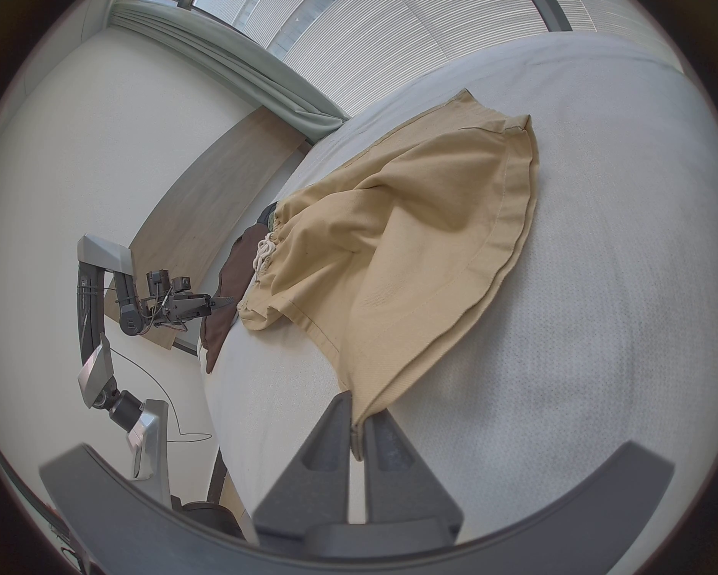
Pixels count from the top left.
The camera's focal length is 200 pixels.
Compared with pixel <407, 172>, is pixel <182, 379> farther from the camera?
Yes

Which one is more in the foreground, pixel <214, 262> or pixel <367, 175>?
Pixel <367, 175>, by the look of it.

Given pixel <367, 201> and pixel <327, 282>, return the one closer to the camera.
pixel <367, 201>

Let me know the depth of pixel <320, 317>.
Looks like 18.4 centimeters.

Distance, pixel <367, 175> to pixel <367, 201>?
Best guess: 4.9 centimeters.

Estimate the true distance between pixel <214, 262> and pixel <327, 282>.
The distance is about 92.2 centimeters.

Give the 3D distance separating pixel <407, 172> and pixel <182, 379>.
approx 120.0 centimeters

